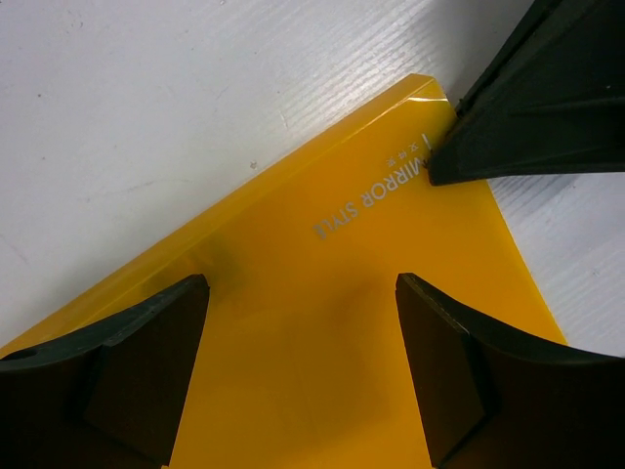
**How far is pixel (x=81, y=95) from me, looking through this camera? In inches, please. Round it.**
That's 6 in.

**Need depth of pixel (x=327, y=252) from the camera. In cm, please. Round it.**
Approximately 16 cm.

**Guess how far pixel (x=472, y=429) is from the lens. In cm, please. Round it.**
Depth: 8 cm.

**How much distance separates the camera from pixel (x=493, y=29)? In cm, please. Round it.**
About 16 cm.

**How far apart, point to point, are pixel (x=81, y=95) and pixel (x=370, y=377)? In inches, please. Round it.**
They're about 7 in apart.

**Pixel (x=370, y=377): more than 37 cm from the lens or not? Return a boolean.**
False

